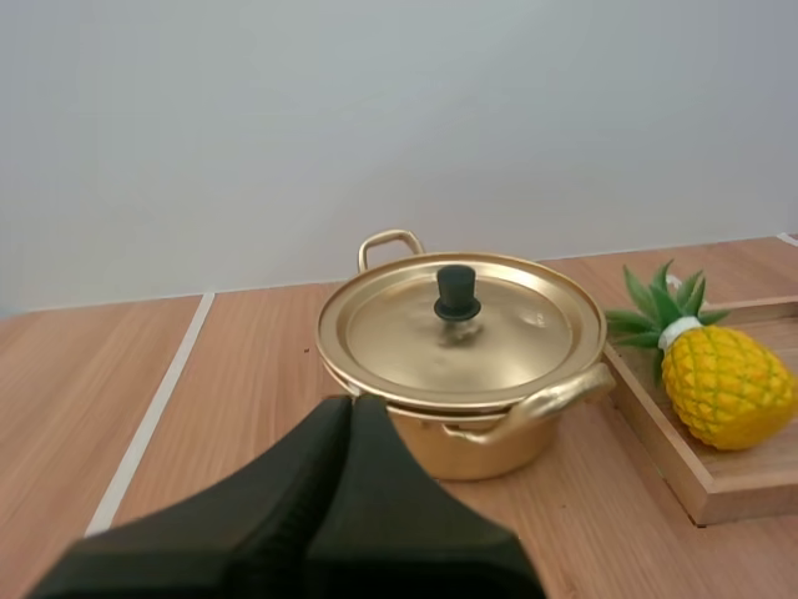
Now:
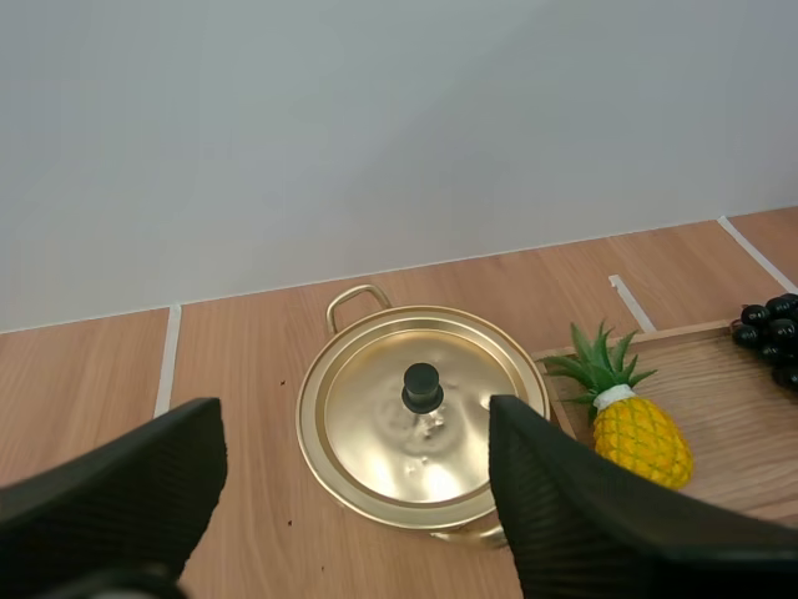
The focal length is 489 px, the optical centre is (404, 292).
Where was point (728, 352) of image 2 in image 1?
out of view
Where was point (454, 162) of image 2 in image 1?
[493, 147]
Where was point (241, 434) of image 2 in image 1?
[254, 390]
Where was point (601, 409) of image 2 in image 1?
[669, 345]
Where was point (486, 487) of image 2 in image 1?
[530, 383]
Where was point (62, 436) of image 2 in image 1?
[69, 386]
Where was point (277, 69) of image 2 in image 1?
[331, 37]
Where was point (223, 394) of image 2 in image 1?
[242, 358]
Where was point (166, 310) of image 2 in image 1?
[199, 296]
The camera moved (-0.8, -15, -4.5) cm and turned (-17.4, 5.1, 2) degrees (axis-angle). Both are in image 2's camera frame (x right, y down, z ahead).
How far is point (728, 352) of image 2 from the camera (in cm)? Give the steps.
Same point in image 1: out of view, so can't triangulate
Depth by eye: about 42.6 cm
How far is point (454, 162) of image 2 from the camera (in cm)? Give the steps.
Same point in image 1: (493, 147)
Lens distortion: small
Corrected for the turn = (493, 147) rotated by (17.4, -5.1, -2) degrees = (450, -36)
Shift in y = -36 - 162 = -198 px
Pixels from centre = -36 - 292 = -328 px
Depth = (focal length * move down - pixels from centre * move ahead) / shift = (489 * (-15) - (-328) * (-4.5)) / (-198) = (-7335 - 1476) / (-198) = -8811 / (-198) = 44.5 cm
